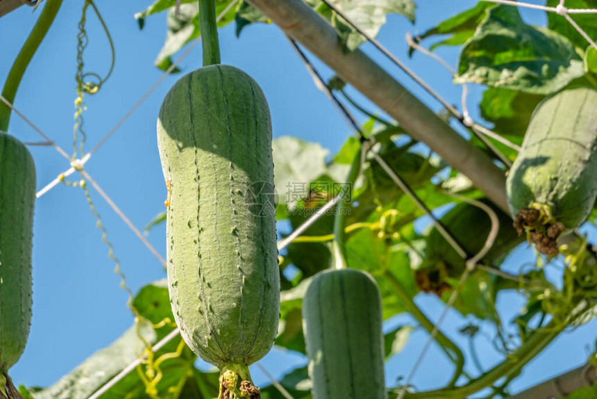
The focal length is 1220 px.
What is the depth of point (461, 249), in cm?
139.2
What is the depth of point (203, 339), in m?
0.85
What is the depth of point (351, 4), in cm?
120.1
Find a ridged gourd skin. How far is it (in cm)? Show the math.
Location: (220, 215)
Edge pixels: (209, 67), (241, 373)
Size in pixels = √((241 - 209)² + (373 - 67)²) = 308 px
True size ≈ 21.7 cm
Distance = focal length · true size / size in pixels = 1220 · 21.7 / 308 = 86.0 cm
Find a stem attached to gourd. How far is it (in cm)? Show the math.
Location: (341, 215)
Edge pixels: (334, 267), (359, 148)
Size in pixels = √((359 - 334)² + (267 - 148)²) = 122 px
True size ≈ 12.9 cm
Distance = focal length · true size / size in pixels = 1220 · 12.9 / 122 = 129.0 cm
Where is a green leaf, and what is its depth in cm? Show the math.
Location: (518, 55)
Edge pixels: (463, 47), (584, 68)
Size in pixels = √((584 - 463)² + (68 - 47)²) = 123 px
True size ≈ 12.5 cm
Distance = focal length · true size / size in pixels = 1220 · 12.5 / 123 = 124.0 cm
